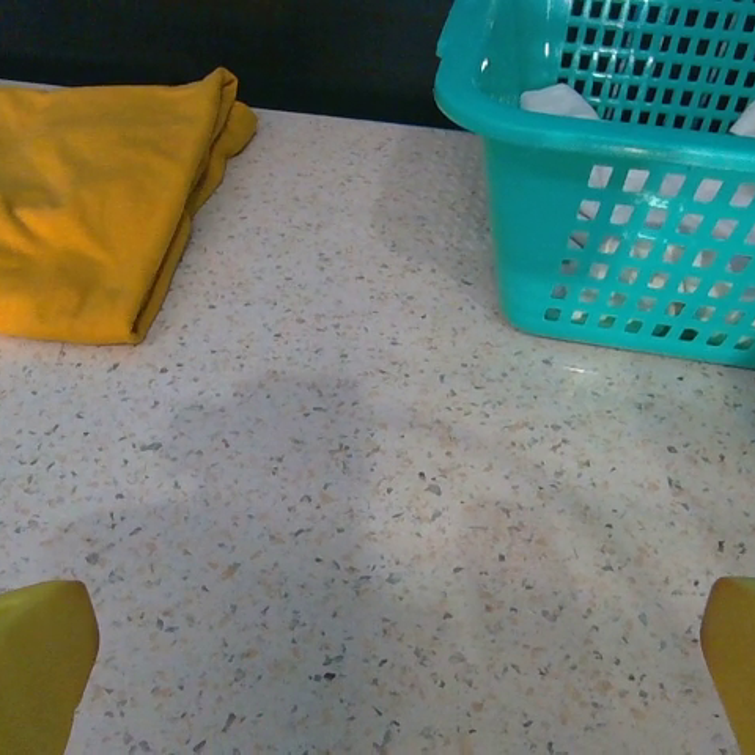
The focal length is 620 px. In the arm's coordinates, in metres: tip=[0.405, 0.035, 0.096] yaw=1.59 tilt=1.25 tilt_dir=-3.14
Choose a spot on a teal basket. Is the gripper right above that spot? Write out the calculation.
Teal basket: at (656, 232)
Spot straight below the gripper: below the picture
Error right in the picture ≈ 0.087 m
Error up in the picture ≈ 0.134 m
Picture right, in the arm's axes = (cos(yaw), sin(yaw)) = (cos(1.59), sin(1.59)) = (-0.019, 1.000)
Picture up, in the arm's axes = (-sin(yaw), cos(yaw)) = (-1.000, -0.019)
Move = error right × picture right + error up × picture up = 0.087 × (-0.019, 1.000) + 0.134 × (-1.000, -0.019) = (-0.136, 0.084) m
Target = tip + move = (0.405, 0.035) + (-0.136, 0.084) = (0.269, 0.119) m
Distance to move = √((-0.136)² + 0.084²) = 0.160 m
Lined up (within 0.02 m)? 0.160 ≥ 0.02, so no
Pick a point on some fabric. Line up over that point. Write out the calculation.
Fabric: at (36, 208)
Spot straight below the gripper: below the picture
Error right in the picture ≈ -0.160 m
Error up in the picture ≈ 0.215 m
Picture right, in the arm's axes = (cos(yaw), sin(yaw)) = (cos(1.59), sin(1.59)) = (-0.019, 1.000)
Picture up, in the arm's axes = (-sin(yaw), cos(yaw)) = (-1.000, -0.019)
Move = error right × picture right + error up × picture up = -0.160 × (-0.019, 1.000) + 0.215 × (-1.000, -0.019) = (-0.212, -0.164) m
Target = tip + move = (0.405, 0.035) + (-0.212, -0.164) = (0.193, -0.129) m
Distance to move = √((-0.212)² + (-0.164)²) = 0.268 m
Lined up before the move (within 0.02 m)? 0.268 ≥ 0.02, so no
